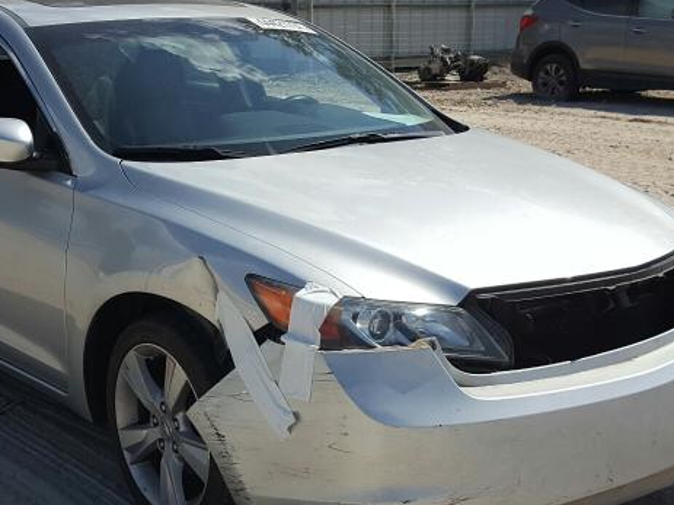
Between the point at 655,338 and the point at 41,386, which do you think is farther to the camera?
the point at 41,386

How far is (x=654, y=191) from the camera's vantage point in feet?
31.7

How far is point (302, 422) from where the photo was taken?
308 centimetres

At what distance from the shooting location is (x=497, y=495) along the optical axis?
310cm

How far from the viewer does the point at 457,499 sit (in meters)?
3.08

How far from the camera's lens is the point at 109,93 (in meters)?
4.21

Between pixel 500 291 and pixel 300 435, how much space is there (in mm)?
665

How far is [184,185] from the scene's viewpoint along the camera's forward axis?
371 centimetres

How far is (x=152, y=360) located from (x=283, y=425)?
72 cm

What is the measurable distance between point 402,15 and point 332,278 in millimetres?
19261

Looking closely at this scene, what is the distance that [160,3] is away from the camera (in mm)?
4889

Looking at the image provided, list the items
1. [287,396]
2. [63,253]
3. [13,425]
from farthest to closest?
1. [13,425]
2. [63,253]
3. [287,396]

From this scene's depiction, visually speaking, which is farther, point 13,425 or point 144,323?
point 13,425

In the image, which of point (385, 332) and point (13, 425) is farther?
point (13, 425)

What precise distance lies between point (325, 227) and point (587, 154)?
344 inches

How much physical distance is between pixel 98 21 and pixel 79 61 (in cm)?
32

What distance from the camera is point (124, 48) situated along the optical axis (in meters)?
4.41

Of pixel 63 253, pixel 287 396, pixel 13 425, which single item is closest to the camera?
pixel 287 396

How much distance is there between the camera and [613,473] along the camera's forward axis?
3264 millimetres

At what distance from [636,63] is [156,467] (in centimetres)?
1355

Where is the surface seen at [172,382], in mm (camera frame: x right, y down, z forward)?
(-500, 394, 3570)

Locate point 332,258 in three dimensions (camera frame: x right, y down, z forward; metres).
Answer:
(-0.01, 0.02, 3.26)

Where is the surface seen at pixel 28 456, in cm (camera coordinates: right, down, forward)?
(-114, 75, 432)
